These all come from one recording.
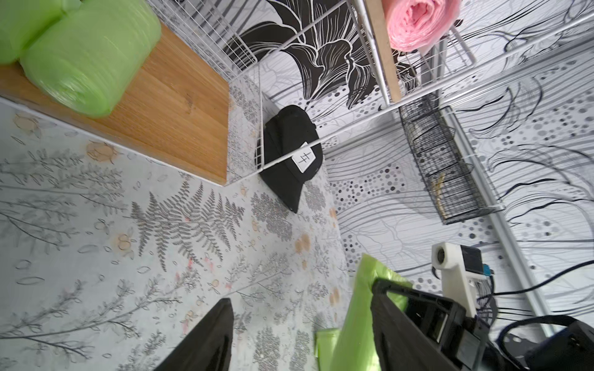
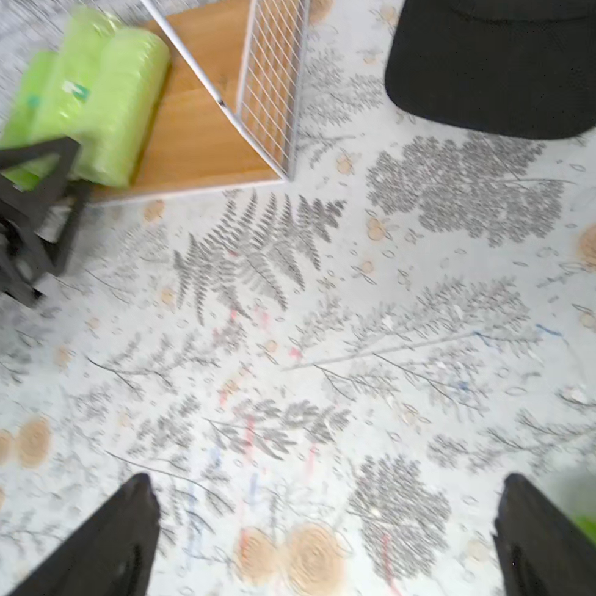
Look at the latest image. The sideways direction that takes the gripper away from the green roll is right.
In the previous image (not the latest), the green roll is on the left.
